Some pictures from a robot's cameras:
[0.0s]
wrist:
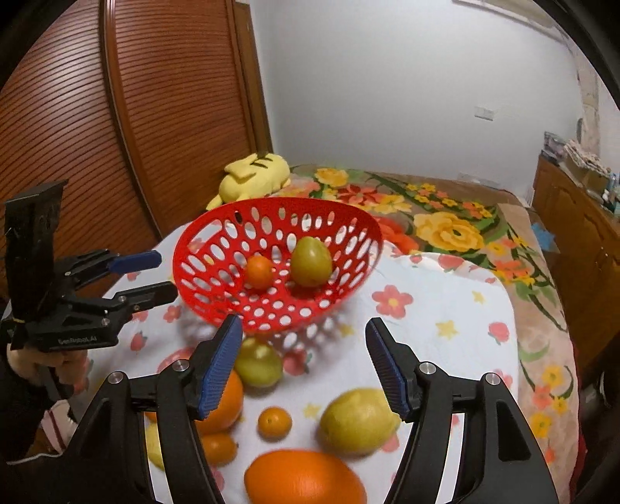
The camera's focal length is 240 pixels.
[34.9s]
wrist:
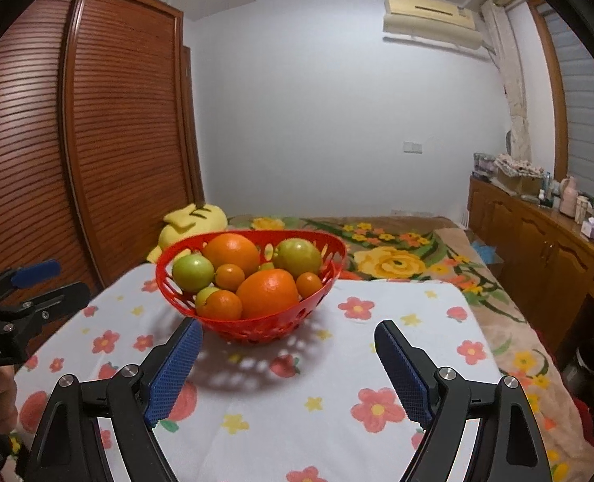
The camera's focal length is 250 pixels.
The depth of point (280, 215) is 230.5cm.
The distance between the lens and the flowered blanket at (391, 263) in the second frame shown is 100.2cm.
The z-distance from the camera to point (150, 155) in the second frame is 94.2cm.
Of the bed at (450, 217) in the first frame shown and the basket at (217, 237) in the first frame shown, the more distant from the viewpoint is the bed.
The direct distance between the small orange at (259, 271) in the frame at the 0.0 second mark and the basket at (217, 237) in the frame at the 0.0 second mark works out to 8.1cm.
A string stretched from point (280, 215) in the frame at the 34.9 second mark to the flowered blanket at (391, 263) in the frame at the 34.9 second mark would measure 145.4cm.
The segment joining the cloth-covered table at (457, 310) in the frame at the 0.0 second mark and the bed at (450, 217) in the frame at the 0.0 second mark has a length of 80.9cm.
